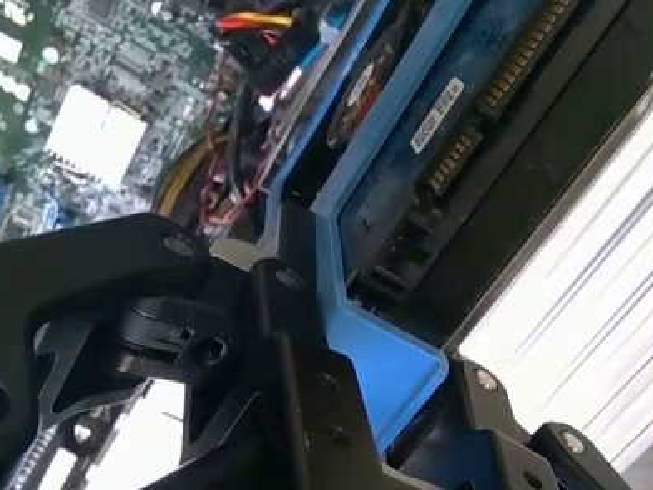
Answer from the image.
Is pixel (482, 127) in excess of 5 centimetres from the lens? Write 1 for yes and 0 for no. 1
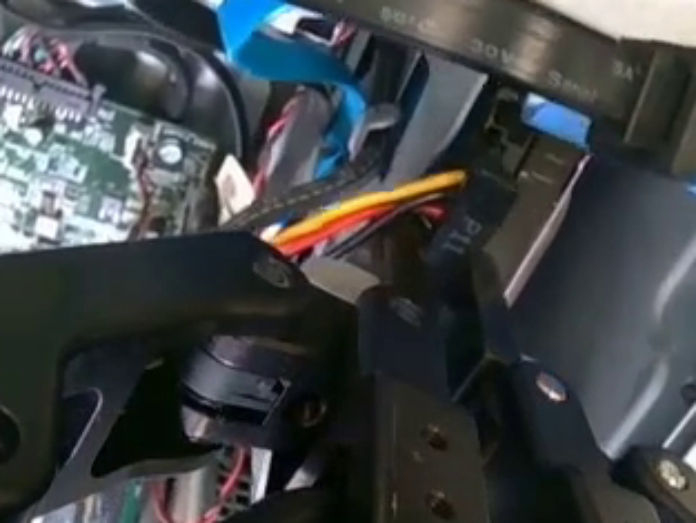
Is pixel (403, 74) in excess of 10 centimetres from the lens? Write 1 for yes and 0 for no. 1
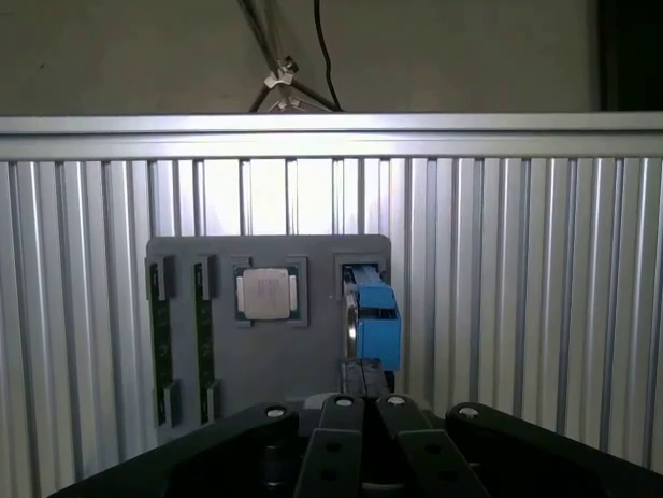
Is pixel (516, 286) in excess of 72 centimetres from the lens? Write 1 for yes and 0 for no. 0
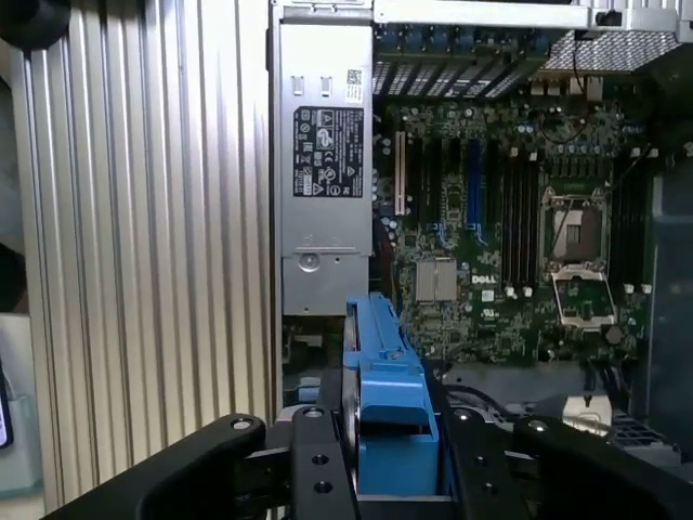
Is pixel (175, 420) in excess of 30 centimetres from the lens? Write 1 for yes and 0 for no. 1
